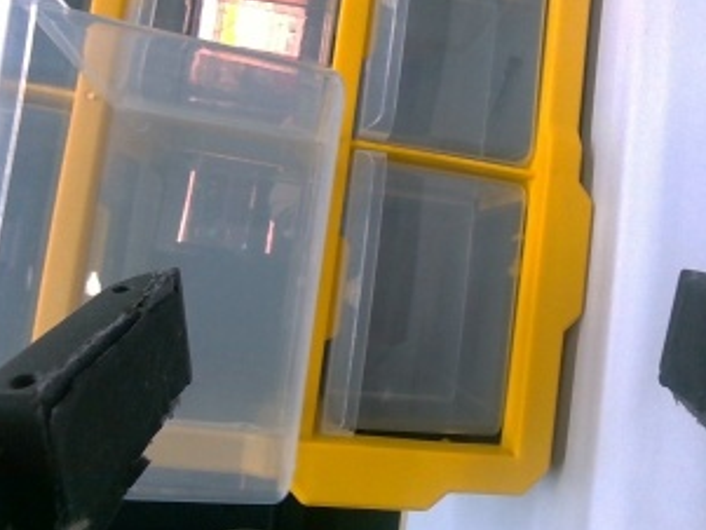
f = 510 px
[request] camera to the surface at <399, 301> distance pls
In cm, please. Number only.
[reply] 21.7
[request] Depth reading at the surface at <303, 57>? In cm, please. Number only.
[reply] 21.9
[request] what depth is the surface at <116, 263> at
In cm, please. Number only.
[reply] 18.8
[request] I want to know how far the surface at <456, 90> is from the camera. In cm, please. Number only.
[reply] 22.3
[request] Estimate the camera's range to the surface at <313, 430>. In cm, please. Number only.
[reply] 20.5
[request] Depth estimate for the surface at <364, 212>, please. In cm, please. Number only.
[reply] 21.0
